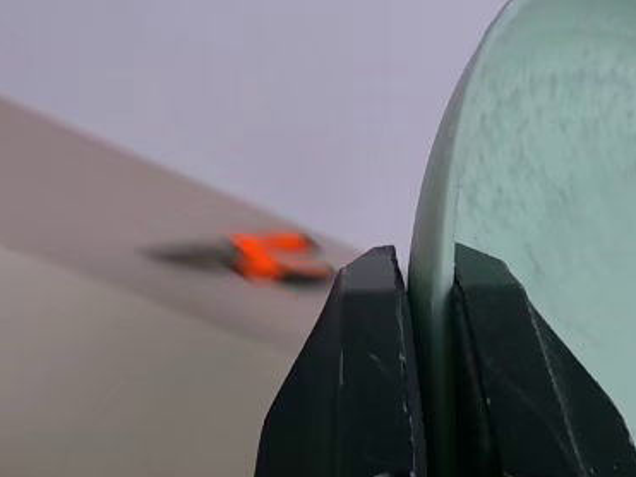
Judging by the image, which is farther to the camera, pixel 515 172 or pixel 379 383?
pixel 515 172

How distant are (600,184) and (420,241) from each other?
0.085m

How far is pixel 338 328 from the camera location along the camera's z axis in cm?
7.3

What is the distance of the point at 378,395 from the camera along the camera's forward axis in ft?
0.214

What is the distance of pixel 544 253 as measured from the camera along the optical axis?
0.135m

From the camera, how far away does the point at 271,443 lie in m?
0.065

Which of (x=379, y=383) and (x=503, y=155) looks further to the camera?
(x=503, y=155)

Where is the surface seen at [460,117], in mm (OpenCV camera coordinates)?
(21, -18, 98)

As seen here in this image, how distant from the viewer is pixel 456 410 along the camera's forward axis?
2.86 inches

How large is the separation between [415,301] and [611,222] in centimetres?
8.9

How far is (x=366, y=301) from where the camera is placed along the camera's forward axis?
0.076m

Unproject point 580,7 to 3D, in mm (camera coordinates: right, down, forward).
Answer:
(61, -54, 152)

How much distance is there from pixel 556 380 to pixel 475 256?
0.069 feet

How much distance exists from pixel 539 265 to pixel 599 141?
42 millimetres

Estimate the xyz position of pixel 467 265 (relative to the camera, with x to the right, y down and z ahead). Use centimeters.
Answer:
(1.8, 0.3, 8.2)

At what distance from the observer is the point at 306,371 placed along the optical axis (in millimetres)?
70

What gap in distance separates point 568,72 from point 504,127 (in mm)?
30

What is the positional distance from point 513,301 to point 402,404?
0.020 m

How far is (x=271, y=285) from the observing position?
0.491 metres

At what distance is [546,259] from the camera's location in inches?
5.28
